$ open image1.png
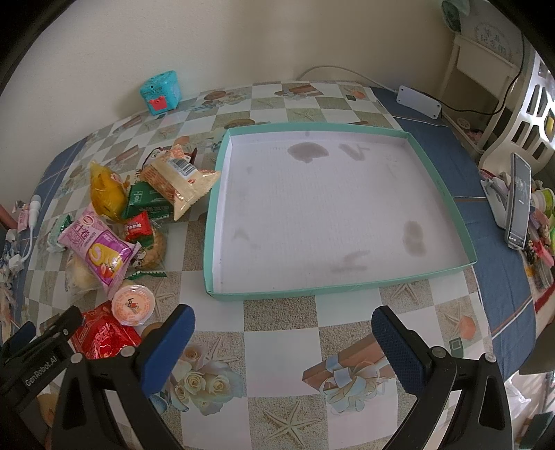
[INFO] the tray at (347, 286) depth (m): 0.174
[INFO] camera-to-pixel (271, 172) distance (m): 0.262
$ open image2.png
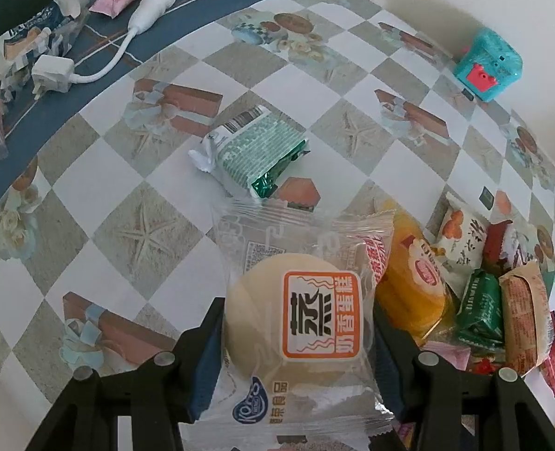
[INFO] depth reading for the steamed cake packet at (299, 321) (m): 0.088
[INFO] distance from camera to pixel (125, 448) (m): 0.134
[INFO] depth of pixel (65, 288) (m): 0.165
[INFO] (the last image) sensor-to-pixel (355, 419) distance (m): 0.080
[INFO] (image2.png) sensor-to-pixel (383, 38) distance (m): 0.315
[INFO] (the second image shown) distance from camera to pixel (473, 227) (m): 0.211
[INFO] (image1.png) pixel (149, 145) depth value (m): 0.316
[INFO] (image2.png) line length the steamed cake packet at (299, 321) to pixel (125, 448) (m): 0.178
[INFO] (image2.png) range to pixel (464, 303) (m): 0.184
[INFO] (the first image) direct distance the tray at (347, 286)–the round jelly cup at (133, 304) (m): 0.201
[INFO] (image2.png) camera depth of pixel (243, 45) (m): 0.263
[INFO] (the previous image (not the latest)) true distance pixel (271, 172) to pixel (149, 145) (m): 0.259
